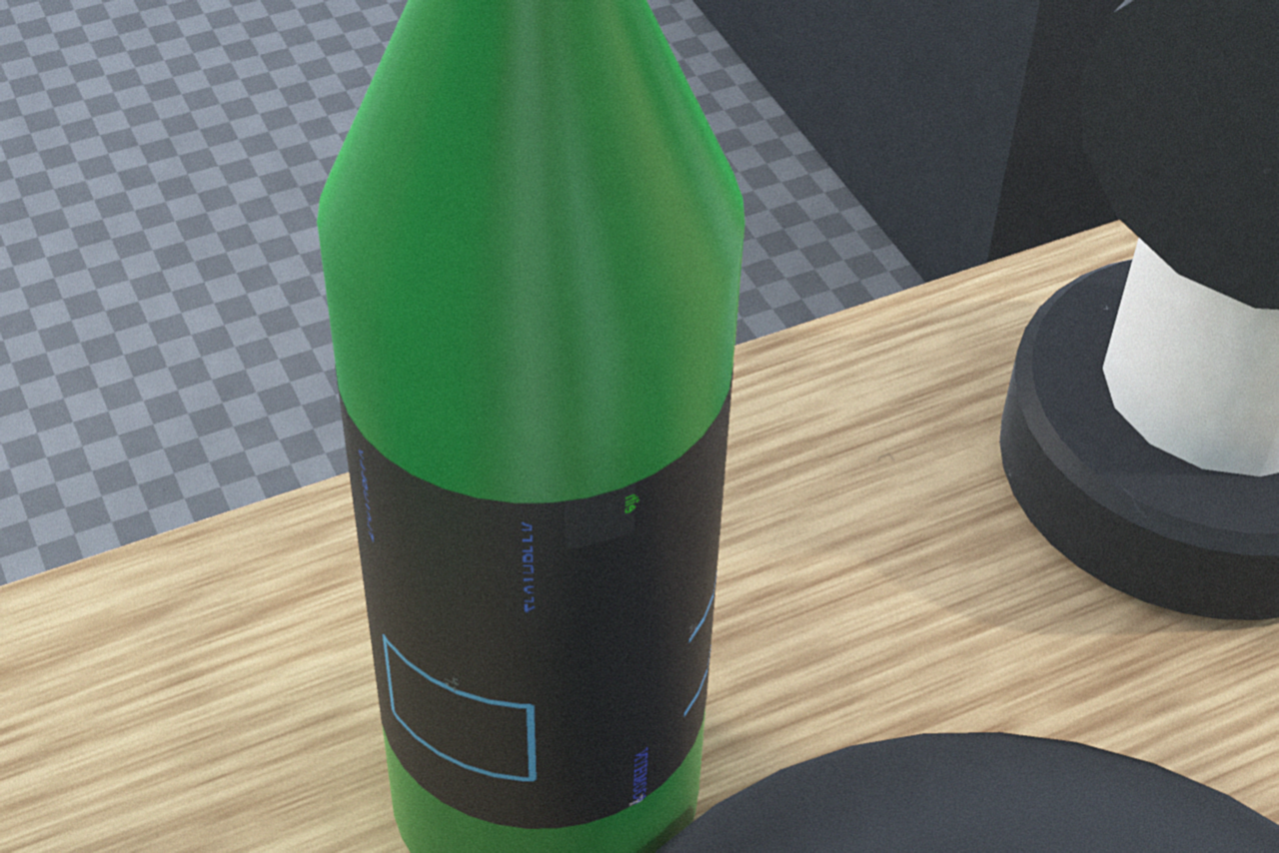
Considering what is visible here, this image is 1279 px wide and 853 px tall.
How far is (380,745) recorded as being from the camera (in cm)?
49.6

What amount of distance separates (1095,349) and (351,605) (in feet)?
0.704

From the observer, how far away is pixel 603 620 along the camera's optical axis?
1.261 feet

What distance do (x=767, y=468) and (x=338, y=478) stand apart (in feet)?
0.396

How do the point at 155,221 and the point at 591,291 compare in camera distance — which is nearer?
the point at 591,291

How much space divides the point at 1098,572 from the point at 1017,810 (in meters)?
0.087

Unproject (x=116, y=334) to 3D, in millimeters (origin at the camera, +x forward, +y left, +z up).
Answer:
(1490, 392, 69)

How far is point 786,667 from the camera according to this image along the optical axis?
51.5cm

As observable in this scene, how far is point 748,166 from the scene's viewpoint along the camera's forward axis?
1.638 m

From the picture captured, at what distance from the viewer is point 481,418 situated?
13.36 inches

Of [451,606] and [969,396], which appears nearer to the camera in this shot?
[451,606]

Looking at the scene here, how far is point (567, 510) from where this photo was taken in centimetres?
35.7

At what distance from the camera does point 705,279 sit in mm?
338

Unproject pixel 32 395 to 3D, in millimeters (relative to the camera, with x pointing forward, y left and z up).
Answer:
(1446, 442, 23)

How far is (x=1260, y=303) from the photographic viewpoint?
45.6 cm

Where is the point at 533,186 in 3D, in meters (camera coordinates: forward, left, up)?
(0.316, 0.017, 0.038)

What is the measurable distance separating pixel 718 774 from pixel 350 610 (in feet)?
0.355

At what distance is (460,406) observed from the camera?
339 mm

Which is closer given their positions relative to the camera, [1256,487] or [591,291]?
[591,291]

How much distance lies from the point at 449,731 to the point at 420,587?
4.6cm

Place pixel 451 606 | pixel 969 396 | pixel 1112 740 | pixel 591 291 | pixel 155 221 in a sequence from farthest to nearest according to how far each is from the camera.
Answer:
pixel 155 221, pixel 969 396, pixel 1112 740, pixel 451 606, pixel 591 291

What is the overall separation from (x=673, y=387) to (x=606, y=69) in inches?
2.40

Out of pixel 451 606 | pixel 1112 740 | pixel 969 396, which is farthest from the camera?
pixel 969 396
